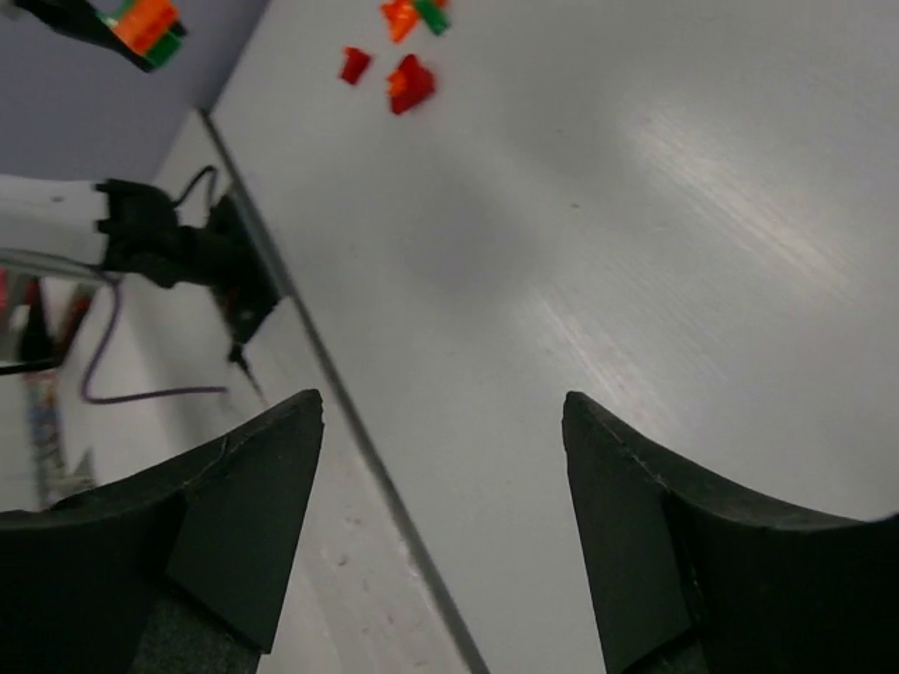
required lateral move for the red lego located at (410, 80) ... Left
